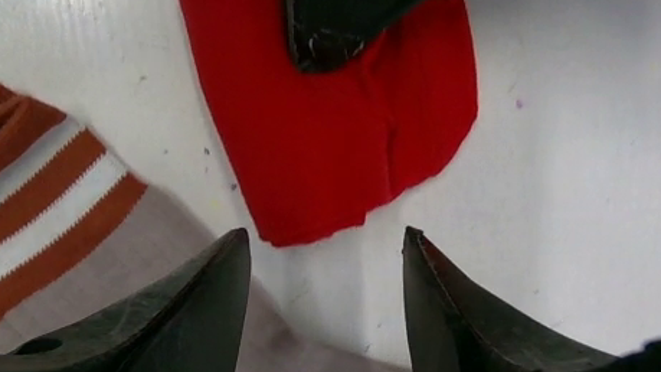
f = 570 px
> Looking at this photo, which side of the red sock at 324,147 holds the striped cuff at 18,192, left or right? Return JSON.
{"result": "left"}
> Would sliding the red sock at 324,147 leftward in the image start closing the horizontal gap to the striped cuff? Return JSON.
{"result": "yes"}
